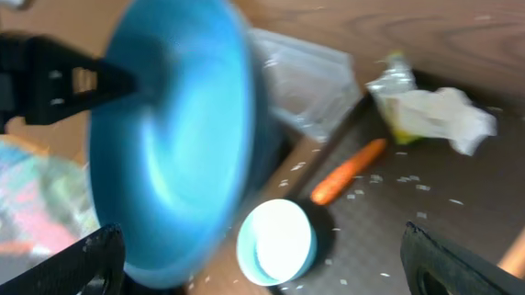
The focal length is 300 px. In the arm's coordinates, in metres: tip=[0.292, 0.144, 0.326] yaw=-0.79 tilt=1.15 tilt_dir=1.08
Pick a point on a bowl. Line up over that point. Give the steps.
Bowl: pixel (277, 239)
Going straight down, the gripper lands: below the picture
Error right in the picture ~ -0.182 m
Error up in the picture ~ 0.117 m
Picture right, in the arm's axes = (cos(yaw), sin(yaw)) = (cos(-0.79), sin(-0.79)) = (0.704, -0.710)
Picture up, in the arm's axes = (-sin(yaw), cos(yaw)) = (0.710, 0.704)
Move = error right * picture right + error up * picture up = -0.182 * (0.704, -0.710) + 0.117 * (0.710, 0.704) = (-0.045, 0.212) m
Target = tip + move = (0.292, 0.144) + (-0.045, 0.212) = (0.247, 0.356) m
Length of the move = sqrt((-0.045)**2 + 0.212**2) = 0.217 m
Already lined up (within 0.02 m)? 0.217 >= 0.02, so no
